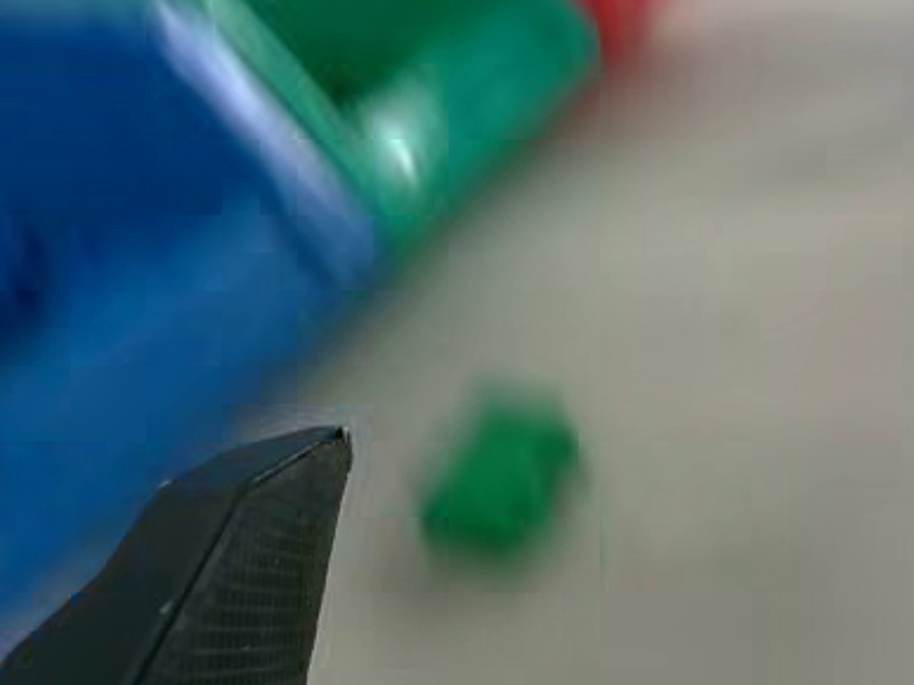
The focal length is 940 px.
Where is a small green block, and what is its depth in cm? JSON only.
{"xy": [492, 499], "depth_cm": 16.6}
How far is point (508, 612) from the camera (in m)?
0.17
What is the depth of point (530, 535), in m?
0.17
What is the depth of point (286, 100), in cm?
19.0
